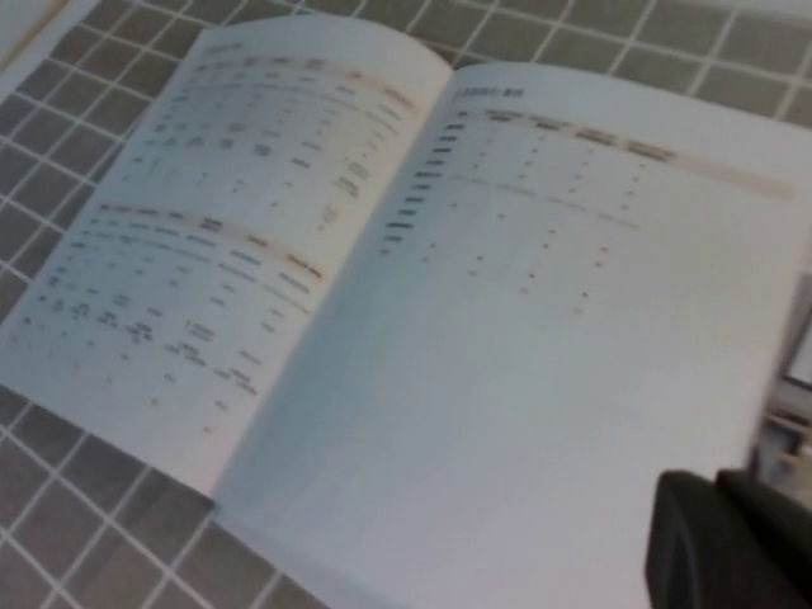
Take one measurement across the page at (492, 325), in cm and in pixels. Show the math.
Physical size ≈ 20.6 cm
Edges: (360, 249), (737, 466)
Apparent size = sqrt((737 - 360)^2 + (466 - 249)^2) = 435 px
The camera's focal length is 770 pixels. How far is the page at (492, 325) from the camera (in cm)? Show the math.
Depth = focal length * physical size / apparent size = 770 * 20.6 / 435 = 36.5 cm
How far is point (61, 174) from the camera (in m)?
0.525
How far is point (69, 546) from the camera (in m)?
0.395
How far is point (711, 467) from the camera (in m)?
0.325
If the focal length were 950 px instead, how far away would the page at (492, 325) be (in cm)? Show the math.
Depth = focal length * physical size / apparent size = 950 * 20.6 / 435 = 45.0 cm
